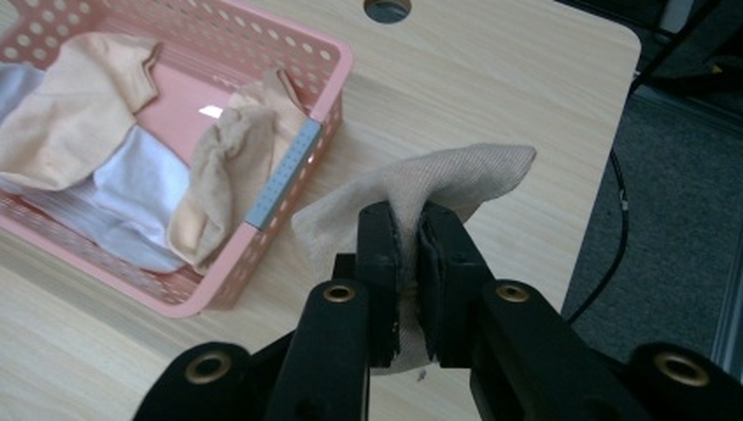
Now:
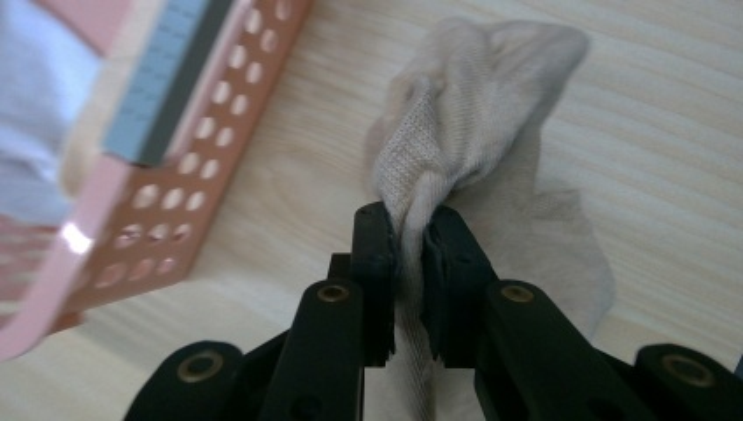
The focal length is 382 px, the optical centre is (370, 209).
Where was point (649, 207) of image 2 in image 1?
[498, 271]
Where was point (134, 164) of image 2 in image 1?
[258, 228]
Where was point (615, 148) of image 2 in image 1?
[481, 240]
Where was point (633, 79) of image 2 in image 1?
[487, 206]
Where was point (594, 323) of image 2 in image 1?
hidden
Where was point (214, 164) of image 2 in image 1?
[265, 237]
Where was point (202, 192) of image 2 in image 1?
[257, 252]
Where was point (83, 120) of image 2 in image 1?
[182, 207]
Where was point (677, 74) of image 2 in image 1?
[507, 205]
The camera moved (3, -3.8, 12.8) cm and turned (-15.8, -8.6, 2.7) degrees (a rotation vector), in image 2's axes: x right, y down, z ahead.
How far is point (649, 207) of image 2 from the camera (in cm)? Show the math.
Match in image 1: (498, 271)
Lens distortion: small
Without the rotation = (498, 271) rotated by (15.8, 8.6, -2.7) degrees = (566, 157)
Disparity in x = 566 - 649 = -83 px
Pixels from centre = 566 - 370 = 196 px
Depth = (focal length × move right - pixels from centre × move ahead) / disparity = (382 × 3 - 196 × 12.8) / (-83) = (1146 - 2508.8) / (-83) = -1362.8 / (-83) = 16.4 cm
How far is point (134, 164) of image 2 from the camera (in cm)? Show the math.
Match in image 1: (258, 228)
Lens distortion: small
Without the rotation = (258, 228) rotated by (15.8, 8.6, -2.7) degrees = (315, 126)
Disparity in x = 315 - 134 = 181 px
Pixels from centre = 315 - 370 = -55 px
Depth = (focal length × move right - pixels from centre × move ahead) / disparity = (382 × 3 - (-55) × 12.8) / 181 = (1146 - (-704)) / 181 = 1850 / 181 = 10.2 cm
